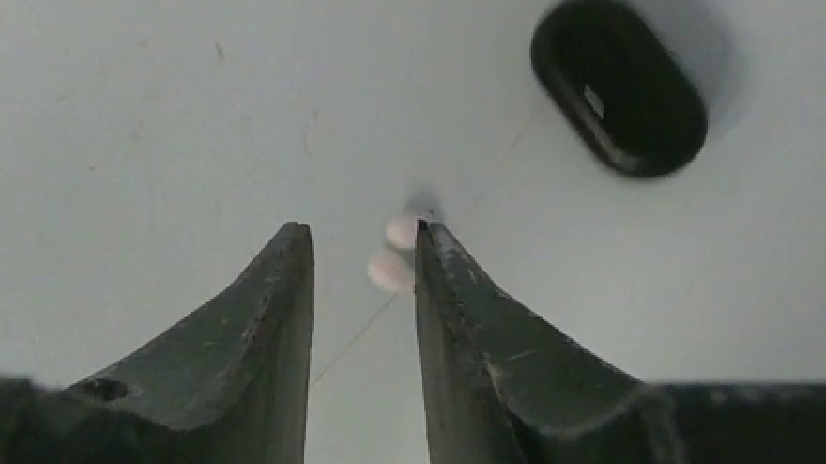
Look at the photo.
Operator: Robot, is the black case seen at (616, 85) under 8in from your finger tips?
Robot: Yes
